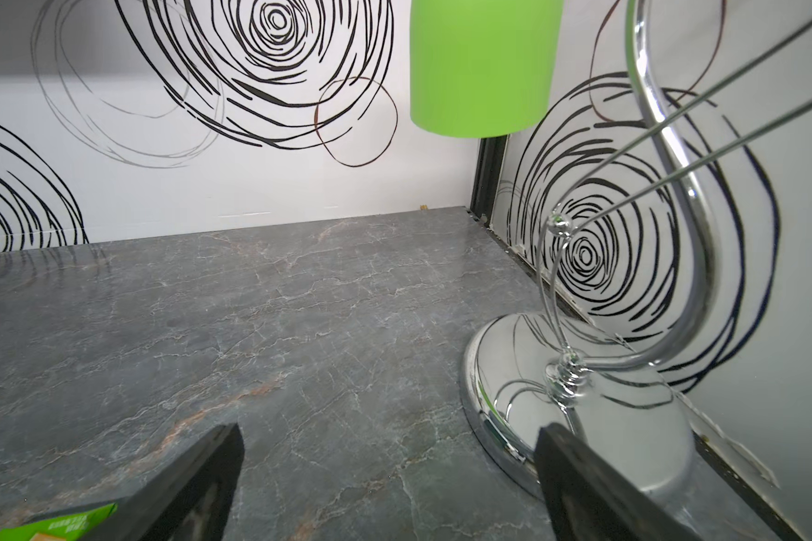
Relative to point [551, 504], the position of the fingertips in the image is higher.
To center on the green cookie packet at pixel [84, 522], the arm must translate left.
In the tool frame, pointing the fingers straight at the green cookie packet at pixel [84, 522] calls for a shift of 0.162 m to the left and 0.100 m down.
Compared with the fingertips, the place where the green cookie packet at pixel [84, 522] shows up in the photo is lower.
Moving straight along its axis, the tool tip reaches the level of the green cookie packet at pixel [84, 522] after 0.025 m.
